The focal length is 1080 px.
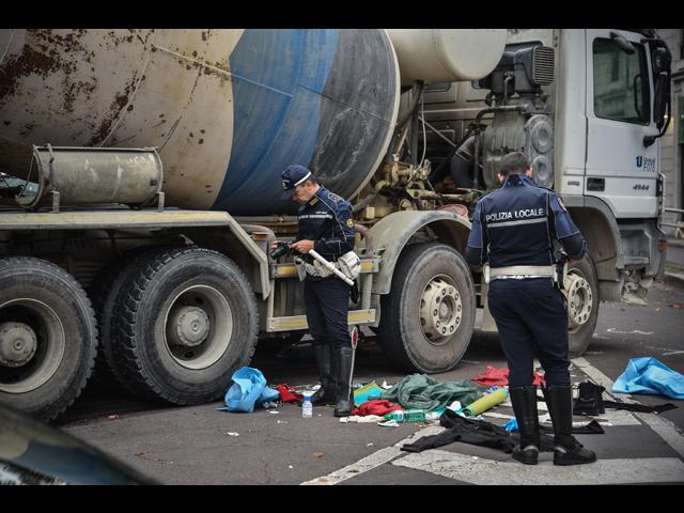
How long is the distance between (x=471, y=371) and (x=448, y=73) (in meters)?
2.68

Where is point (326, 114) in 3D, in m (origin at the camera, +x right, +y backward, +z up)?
(-0.12, -8.64, 1.13)

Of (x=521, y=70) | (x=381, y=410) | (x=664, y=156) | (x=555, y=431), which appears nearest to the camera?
(x=555, y=431)

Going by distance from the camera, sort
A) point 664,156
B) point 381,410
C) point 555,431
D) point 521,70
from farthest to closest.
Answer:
point 664,156 > point 521,70 > point 381,410 > point 555,431

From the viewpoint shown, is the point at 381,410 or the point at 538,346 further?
the point at 381,410

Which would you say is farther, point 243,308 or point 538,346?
point 243,308

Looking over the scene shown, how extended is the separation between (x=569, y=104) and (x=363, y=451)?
5314mm

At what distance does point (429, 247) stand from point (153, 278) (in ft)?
9.94

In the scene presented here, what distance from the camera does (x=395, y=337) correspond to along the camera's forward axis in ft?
30.0

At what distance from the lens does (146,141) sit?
7539 millimetres

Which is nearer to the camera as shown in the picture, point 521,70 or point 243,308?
point 243,308

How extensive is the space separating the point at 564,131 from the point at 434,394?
12.5 ft

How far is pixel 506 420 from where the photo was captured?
745 cm

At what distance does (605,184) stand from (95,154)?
5.75 m

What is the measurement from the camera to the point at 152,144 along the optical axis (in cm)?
758

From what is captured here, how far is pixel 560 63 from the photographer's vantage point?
34.7 ft

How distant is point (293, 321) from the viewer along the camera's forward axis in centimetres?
838

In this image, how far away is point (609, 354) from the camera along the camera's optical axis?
36.0 feet

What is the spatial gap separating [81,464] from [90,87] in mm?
5072

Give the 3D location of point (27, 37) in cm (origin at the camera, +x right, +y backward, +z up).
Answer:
(-195, -669, 135)

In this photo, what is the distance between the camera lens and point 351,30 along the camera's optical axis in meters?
8.70

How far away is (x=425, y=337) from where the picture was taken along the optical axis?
30.9 ft

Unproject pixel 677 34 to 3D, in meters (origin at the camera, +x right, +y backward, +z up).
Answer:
(9.26, -29.89, 6.13)
